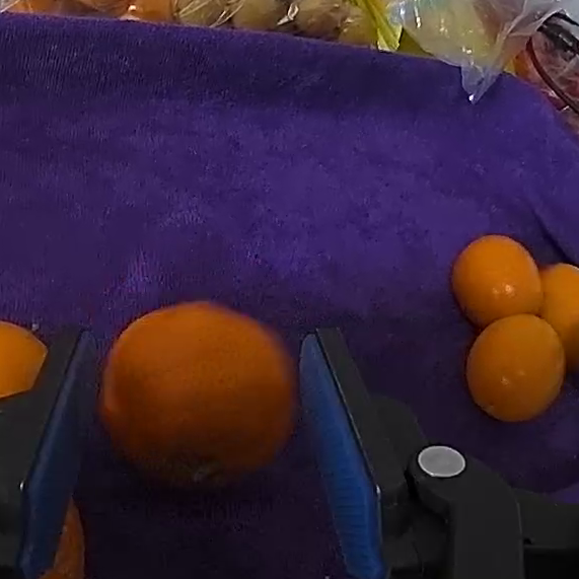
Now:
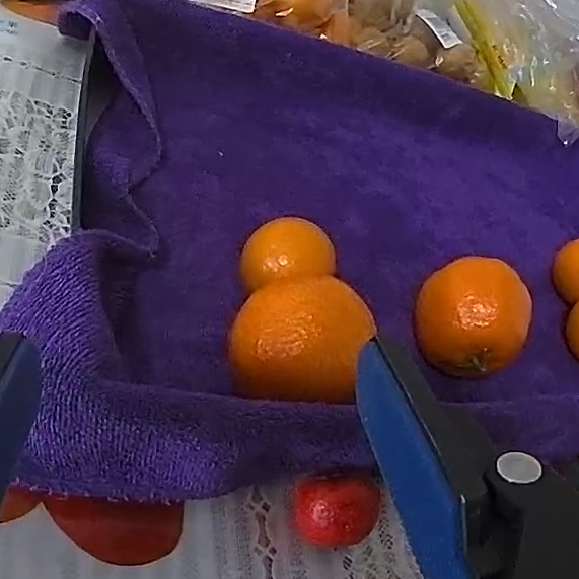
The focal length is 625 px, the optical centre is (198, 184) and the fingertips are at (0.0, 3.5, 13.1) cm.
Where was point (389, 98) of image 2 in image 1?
[215, 78]
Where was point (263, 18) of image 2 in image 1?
[33, 4]
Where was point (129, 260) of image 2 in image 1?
out of view
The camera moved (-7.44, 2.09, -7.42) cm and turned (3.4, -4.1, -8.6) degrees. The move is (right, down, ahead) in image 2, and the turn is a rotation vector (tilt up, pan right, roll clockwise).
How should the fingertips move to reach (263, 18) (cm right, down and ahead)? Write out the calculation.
Match in image 1: (33, 4)
Lens distortion: large, but it has little effect on this depth
Without the rotation = (33, 4) rotated by (-3.4, 4.1, 8.6) degrees = (107, 27)
Parallax in x = 107 - 263 = -156 px
Pixels from centre = 107 - 198 = -91 px
Depth = (focal length * move right - pixels from centre * move ahead) / parallax = (625 * (-7.44) - (-91) * (-7.42)) / (-156) = (-4650 - 675.22) / (-156) = -5325.22 / (-156) = 34.1 cm
Right of the camera: about 3.6 cm
Down from the camera: about -9.3 cm
From the fingertips = (right, down, depth) - fingertips = (3.6, -9.3, 34.1) - (0.0, 3.5, 13.1) = (3.6, -12.8, 21.0) cm
Would the fingertips close on that exact spot? no
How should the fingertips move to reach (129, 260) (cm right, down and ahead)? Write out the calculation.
Match in image 1: out of view, so can't triangulate
Depth by eye: about 19.1 cm
Right of the camera = (x - centre x) * depth / focal length = (129 - 198) * 19.1 / 625 = -2.1 cm
Down from the camera = (y - centre y) * depth / focal length = (260 - 184) * 19.1 / 625 = 2.3 cm
From the fingertips = (right, down, depth) - fingertips = (-2.1, 2.3, 19.1) - (0.0, 3.5, 13.1) = (-2.1, -1.2, 6.0) cm
Would the fingertips close on that exact spot? no
